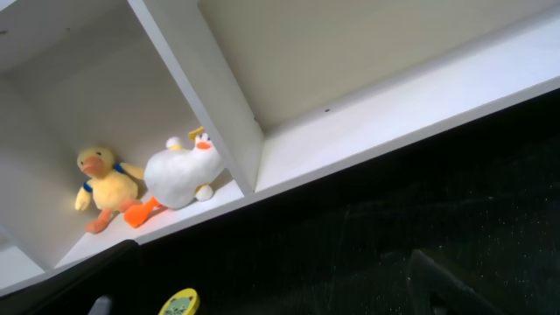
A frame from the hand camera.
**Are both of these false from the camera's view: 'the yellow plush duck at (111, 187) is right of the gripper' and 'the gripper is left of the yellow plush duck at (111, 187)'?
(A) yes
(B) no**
(A)

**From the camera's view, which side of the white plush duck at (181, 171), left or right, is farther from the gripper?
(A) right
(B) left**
(B)

